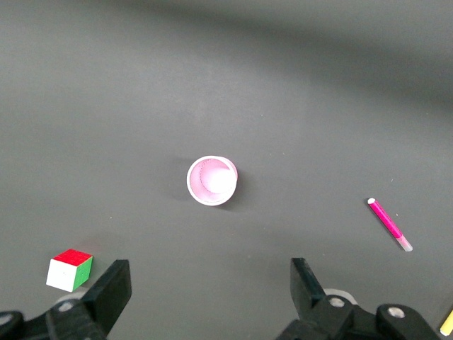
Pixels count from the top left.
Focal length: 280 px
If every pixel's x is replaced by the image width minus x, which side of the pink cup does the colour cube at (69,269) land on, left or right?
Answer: right
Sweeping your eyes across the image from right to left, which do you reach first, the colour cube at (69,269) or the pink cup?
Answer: the pink cup
